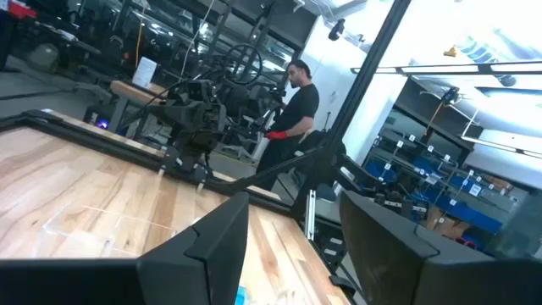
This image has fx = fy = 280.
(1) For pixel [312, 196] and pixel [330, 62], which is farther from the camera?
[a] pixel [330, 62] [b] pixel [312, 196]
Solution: a
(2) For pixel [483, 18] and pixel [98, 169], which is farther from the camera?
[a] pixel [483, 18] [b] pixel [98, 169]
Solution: a
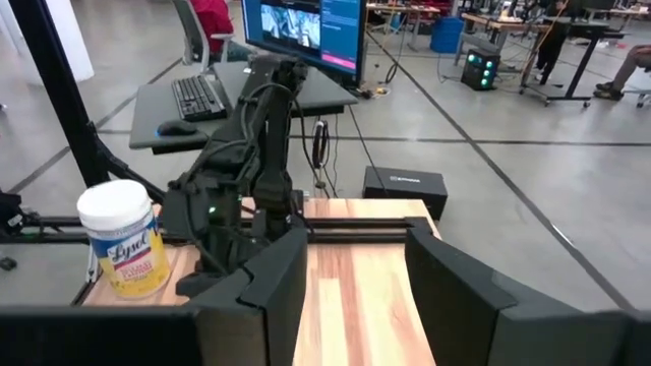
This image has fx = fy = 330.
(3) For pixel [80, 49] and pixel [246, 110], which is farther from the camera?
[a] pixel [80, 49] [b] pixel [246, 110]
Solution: a
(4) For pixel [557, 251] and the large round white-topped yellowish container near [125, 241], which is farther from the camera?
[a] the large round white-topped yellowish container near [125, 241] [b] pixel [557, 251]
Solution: b
